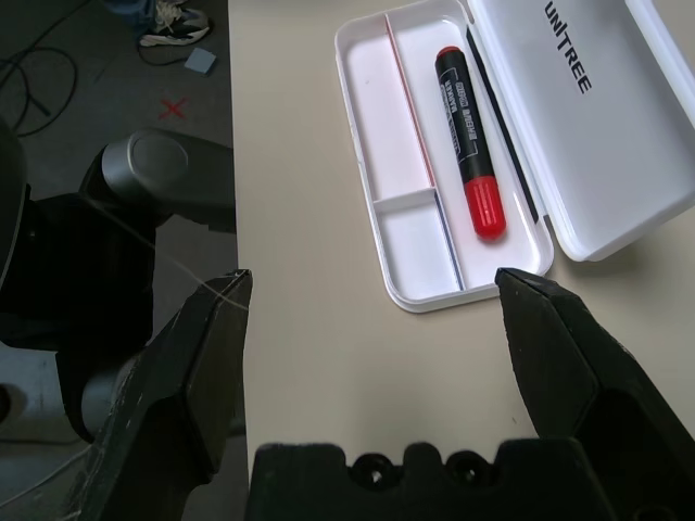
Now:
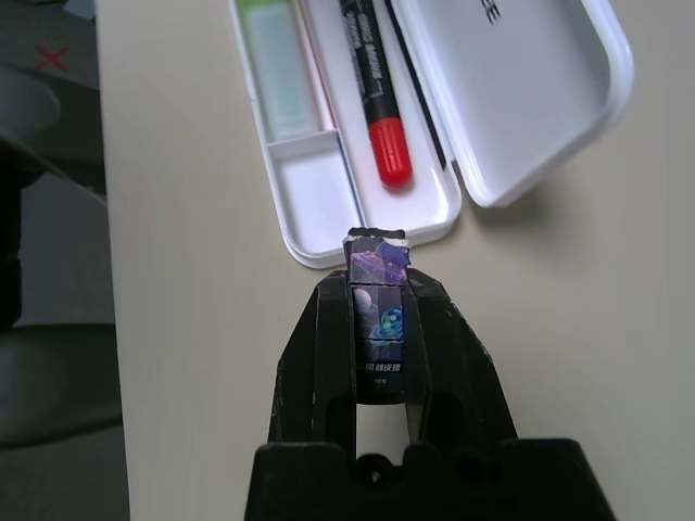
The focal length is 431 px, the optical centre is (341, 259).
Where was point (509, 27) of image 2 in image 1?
[601, 98]
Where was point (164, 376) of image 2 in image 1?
[281, 401]
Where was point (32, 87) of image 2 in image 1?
[170, 145]
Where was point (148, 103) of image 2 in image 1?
[272, 165]
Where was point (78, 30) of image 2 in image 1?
[195, 83]
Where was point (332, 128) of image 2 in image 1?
[430, 186]
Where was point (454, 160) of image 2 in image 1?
[546, 215]
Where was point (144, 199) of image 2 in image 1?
[268, 247]
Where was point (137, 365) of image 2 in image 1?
[259, 389]
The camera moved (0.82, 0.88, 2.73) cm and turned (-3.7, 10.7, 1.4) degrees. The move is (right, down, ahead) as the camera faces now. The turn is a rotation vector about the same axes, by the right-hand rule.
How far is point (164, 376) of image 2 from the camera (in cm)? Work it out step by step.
In image 1: (281, 401)
Lens distortion: small
Corrected for the turn = (281, 401) rotated by (3.7, -10.7, -1.4) degrees = (201, 379)
Shift in x = 201 − 164 = 37 px
Pixels from centre = 201 − 341 = -140 px
Depth = (focal length × move right − pixels from centre × move ahead) / shift = (431 × 0.82 − (-140) × 2.73) / 37 = (353.42 − (-382.2)) / 37 = 735.62 / 37 = 19.9 cm
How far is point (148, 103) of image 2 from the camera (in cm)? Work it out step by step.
In image 1: (272, 165)
Lens distortion: small
Corrected for the turn = (272, 165) rotated by (3.7, -10.7, -1.4) degrees = (181, 133)
Shift in x = 181 − 148 = 33 px
Pixels from centre = 181 − 341 = -160 px
Depth = (focal length × move right − pixels from centre × move ahead) / shift = (431 × 0.82 − (-160) × 2.73) / 33 = (353.42 − (-436.8)) / 33 = 790.22 / 33 = 23.9 cm
